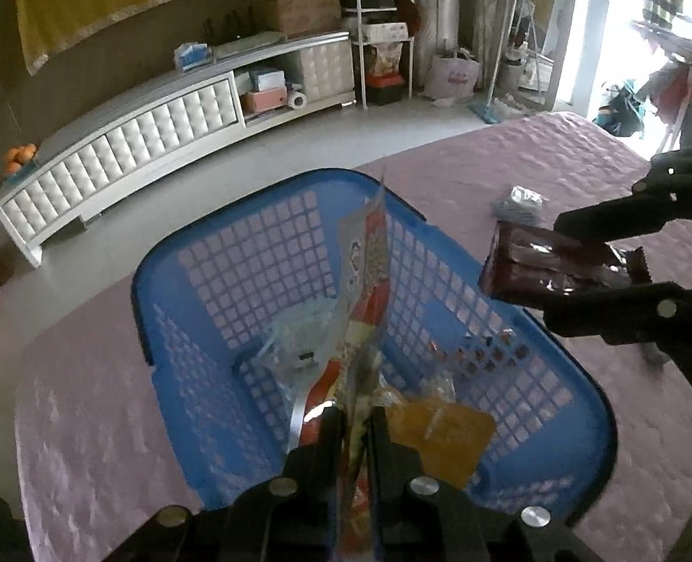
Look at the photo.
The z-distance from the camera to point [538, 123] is 596 mm.
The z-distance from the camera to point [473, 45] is 1617 mm.
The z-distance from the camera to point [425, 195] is 435 mm.
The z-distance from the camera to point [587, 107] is 1465 mm.
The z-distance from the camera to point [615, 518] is 175 mm.
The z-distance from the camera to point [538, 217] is 395 mm.
